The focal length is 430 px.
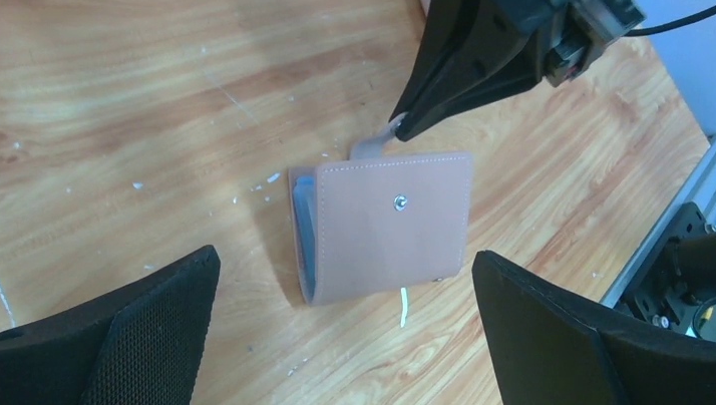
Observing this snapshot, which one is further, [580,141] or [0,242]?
[580,141]

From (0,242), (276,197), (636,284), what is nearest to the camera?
(0,242)

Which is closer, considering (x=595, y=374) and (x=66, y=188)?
(x=595, y=374)

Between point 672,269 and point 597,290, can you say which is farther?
point 672,269

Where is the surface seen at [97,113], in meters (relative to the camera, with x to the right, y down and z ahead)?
(-0.127, -0.043, 0.206)

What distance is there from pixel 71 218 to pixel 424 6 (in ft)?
0.945

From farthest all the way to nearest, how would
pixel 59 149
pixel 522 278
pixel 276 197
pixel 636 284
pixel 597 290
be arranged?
pixel 636 284
pixel 597 290
pixel 276 197
pixel 59 149
pixel 522 278

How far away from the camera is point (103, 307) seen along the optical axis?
0.300 feet

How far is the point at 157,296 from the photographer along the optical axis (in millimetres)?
102

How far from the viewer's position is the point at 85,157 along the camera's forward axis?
0.651ft

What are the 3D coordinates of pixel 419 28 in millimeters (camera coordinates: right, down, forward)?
(49, -139, 346)

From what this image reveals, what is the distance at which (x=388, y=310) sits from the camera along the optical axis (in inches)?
10.17

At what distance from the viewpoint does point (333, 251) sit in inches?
8.53

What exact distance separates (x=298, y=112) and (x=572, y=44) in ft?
0.499

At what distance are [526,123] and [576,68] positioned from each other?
0.185m

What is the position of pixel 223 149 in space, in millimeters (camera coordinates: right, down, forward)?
(-74, -29, 234)

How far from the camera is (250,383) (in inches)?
8.18

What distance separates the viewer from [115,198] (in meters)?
0.200

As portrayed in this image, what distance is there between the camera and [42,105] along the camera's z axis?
195 millimetres

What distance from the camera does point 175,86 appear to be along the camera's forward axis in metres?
0.230

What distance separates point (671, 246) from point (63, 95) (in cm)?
51.0

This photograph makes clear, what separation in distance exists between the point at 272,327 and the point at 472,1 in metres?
0.175

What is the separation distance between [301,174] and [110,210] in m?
0.098
